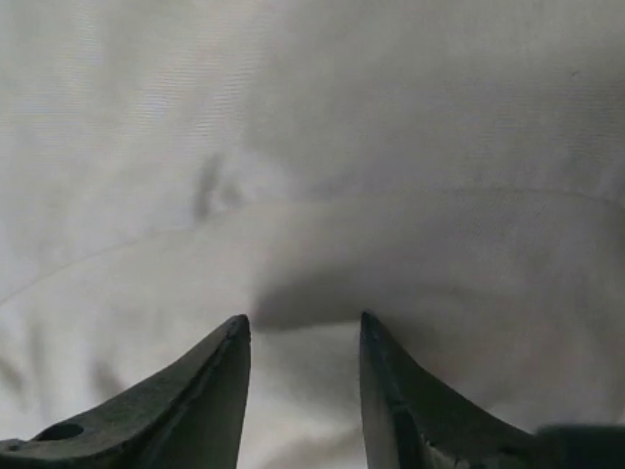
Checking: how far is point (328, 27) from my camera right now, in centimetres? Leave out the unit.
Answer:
11.1
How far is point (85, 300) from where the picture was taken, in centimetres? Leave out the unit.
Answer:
17.2
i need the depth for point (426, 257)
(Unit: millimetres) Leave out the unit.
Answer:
128
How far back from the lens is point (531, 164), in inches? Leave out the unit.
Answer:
4.4
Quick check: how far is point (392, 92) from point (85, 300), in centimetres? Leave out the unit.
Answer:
11.4
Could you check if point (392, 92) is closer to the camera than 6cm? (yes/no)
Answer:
No
